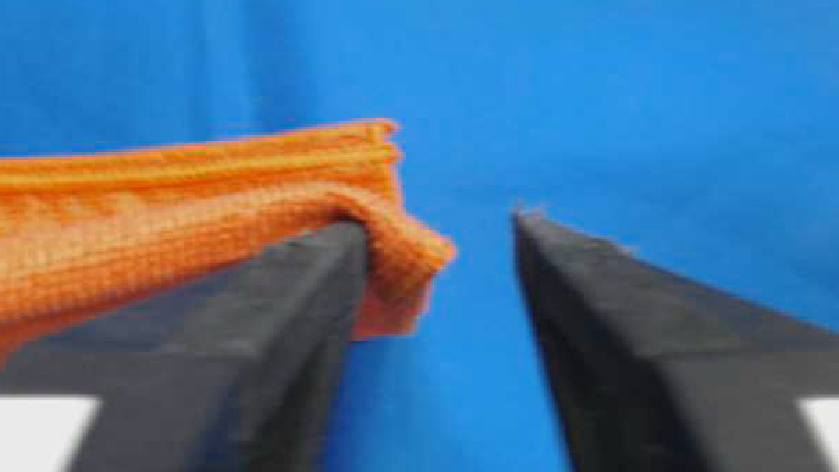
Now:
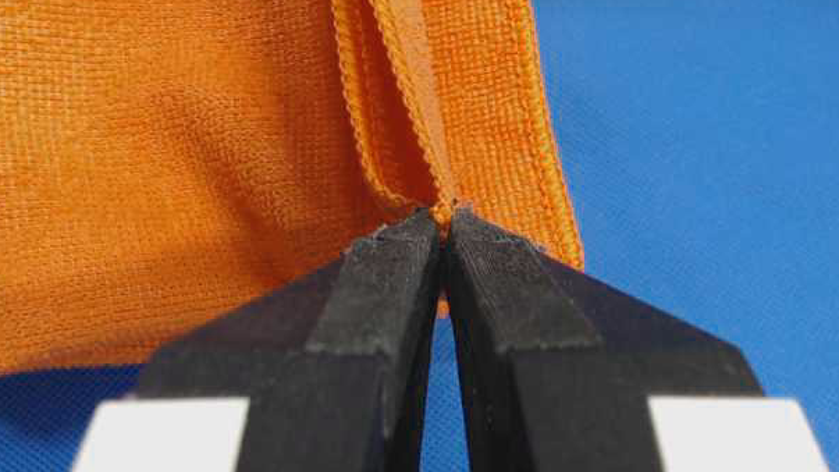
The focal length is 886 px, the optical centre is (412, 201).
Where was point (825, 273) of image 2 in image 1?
out of view
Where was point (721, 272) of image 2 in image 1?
out of view
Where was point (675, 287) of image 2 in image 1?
out of view
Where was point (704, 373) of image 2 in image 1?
on the gripper
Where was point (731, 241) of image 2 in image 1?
out of view
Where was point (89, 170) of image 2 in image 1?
out of view
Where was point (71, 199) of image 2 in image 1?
out of view
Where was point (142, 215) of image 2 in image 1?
out of view
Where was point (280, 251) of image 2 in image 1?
out of view
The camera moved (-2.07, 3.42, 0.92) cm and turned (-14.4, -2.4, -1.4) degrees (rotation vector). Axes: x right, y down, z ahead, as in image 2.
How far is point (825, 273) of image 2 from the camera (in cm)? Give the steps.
In image 1: out of view, so can't triangulate
Depth by eye ≈ 21.7 cm
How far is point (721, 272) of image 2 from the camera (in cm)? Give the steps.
In image 1: out of view, so can't triangulate
Depth by eye ≈ 21.7 cm
